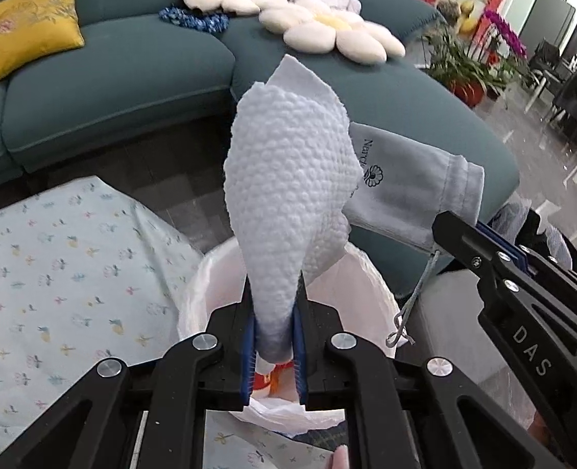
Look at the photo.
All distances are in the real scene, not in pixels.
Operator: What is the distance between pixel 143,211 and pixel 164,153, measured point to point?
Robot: About 67.4 cm.
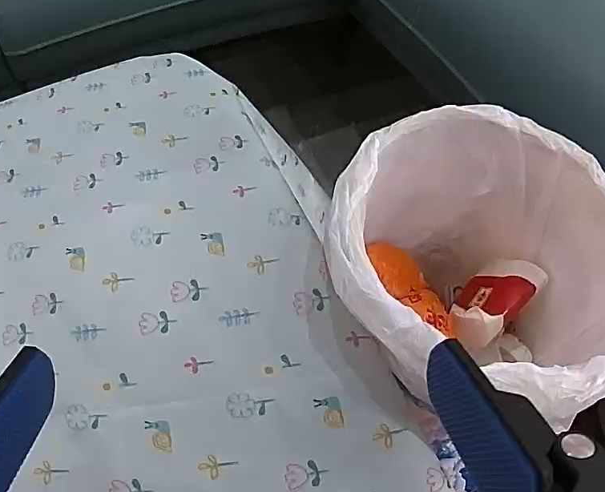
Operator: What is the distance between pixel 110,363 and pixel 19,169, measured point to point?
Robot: About 20.1 cm.
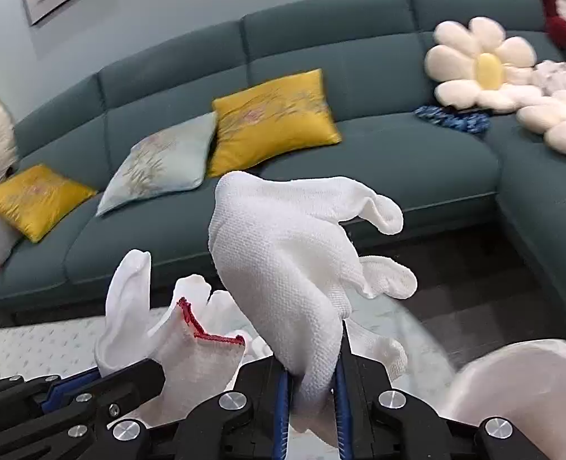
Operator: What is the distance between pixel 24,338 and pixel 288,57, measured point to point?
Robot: About 131.1 cm.
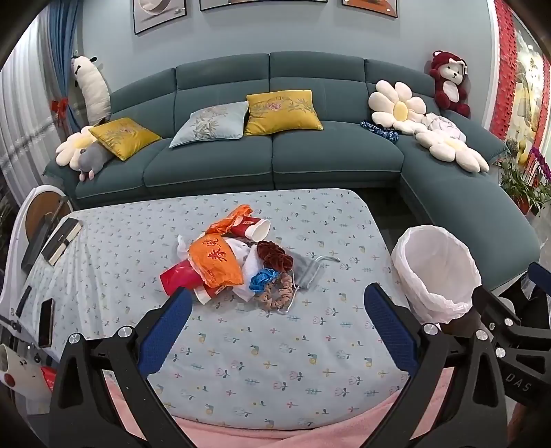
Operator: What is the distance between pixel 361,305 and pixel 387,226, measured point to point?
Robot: About 90.5 cm.
